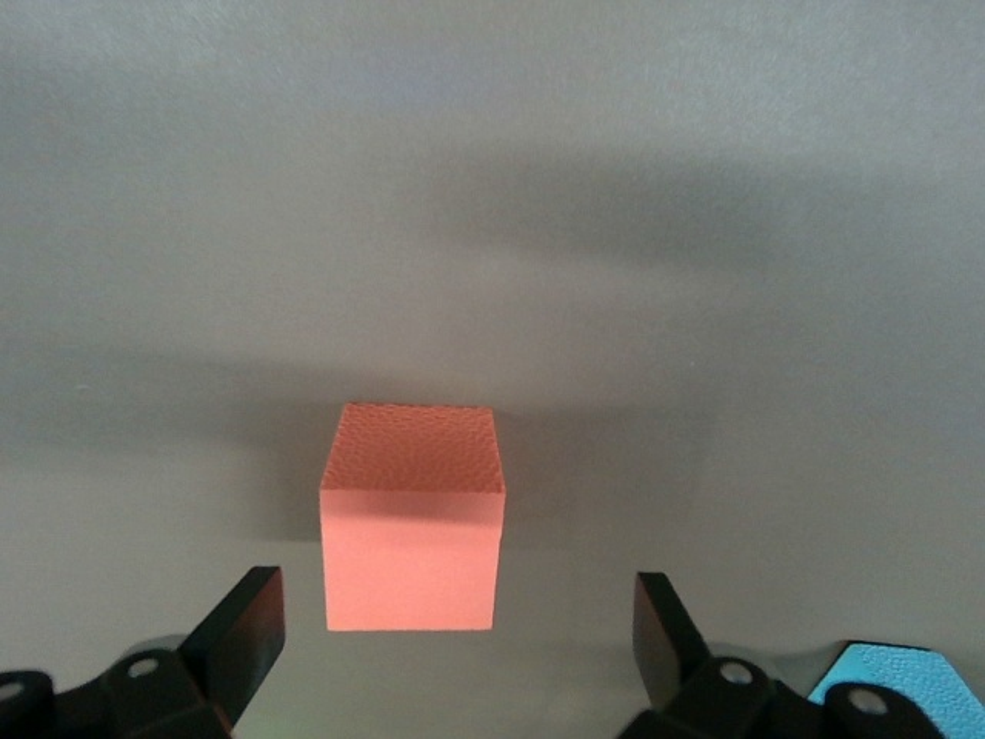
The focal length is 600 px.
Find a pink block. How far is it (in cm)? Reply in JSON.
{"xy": [411, 484], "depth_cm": 19.6}
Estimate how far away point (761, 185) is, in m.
0.217
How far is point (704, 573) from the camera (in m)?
0.297
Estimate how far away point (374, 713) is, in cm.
32.0
